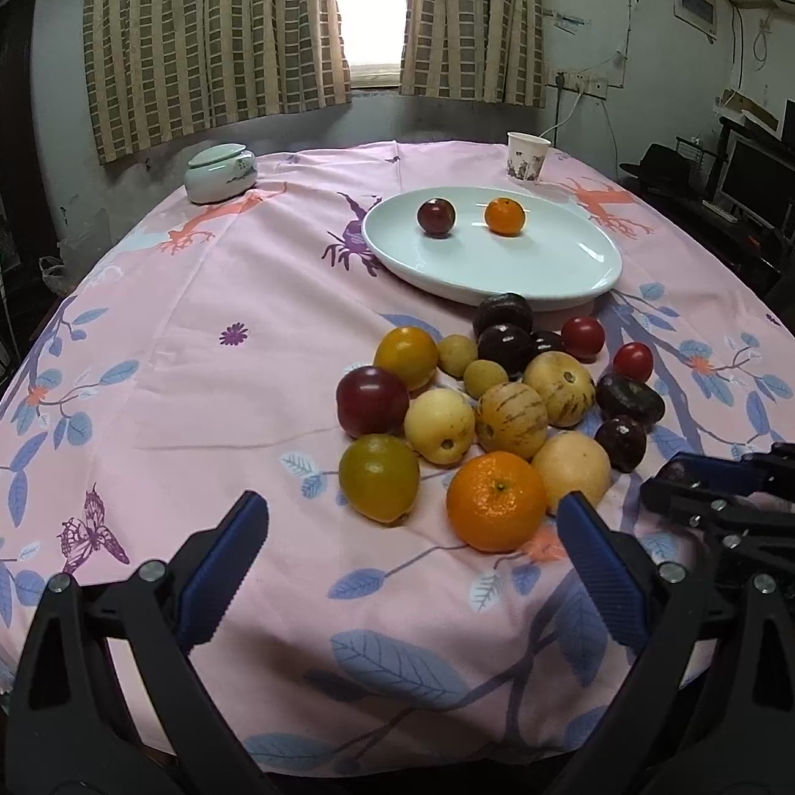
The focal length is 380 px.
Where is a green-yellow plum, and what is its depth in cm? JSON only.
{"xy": [379, 477], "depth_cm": 16.2}
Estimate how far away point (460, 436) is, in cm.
18.5
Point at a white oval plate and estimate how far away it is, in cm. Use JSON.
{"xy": [534, 269], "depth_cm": 33.4}
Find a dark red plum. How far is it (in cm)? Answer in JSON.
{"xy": [436, 216], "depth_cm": 35.2}
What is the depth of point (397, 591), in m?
0.15
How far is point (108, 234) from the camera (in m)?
0.81
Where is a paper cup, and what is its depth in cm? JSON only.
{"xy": [528, 156], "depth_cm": 49.8}
